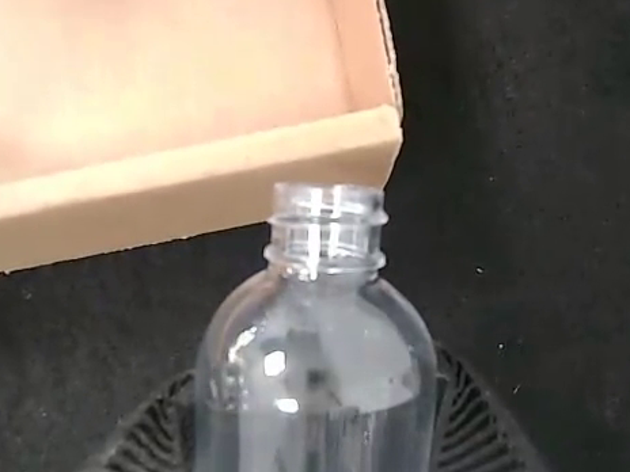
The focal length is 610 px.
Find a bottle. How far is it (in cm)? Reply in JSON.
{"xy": [318, 368], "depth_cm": 10.5}
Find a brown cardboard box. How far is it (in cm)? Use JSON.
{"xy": [128, 110], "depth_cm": 16.6}
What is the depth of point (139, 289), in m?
0.17
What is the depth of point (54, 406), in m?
0.17
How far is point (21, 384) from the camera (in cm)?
16.8
